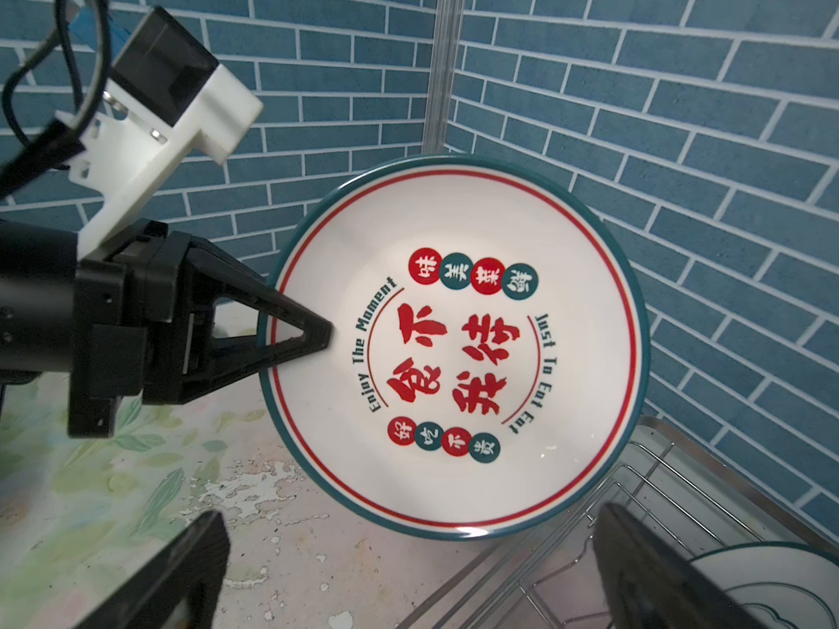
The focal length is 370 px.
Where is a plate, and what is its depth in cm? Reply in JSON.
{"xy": [457, 419], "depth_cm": 21.5}
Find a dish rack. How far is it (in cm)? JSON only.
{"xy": [527, 583], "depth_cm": 36.3}
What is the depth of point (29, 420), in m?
0.44
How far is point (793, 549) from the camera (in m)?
0.27
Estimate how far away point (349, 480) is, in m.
0.20
